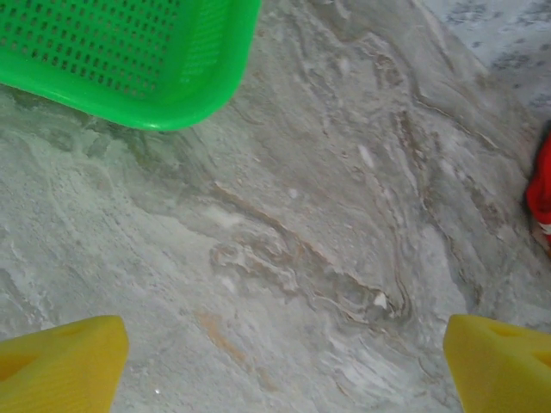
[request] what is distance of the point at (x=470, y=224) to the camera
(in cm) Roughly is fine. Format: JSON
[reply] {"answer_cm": 51}
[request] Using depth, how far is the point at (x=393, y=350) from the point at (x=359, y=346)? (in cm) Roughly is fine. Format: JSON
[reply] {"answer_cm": 6}
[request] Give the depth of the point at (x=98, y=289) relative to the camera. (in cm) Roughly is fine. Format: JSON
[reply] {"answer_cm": 27}
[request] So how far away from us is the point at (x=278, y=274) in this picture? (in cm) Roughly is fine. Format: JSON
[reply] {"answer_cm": 35}
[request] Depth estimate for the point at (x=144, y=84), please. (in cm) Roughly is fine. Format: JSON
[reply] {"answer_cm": 29}
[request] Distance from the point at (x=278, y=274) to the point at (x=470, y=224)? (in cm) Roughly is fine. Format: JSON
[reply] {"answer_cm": 33}
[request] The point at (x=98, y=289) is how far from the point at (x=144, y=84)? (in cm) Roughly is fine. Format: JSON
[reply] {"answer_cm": 18}
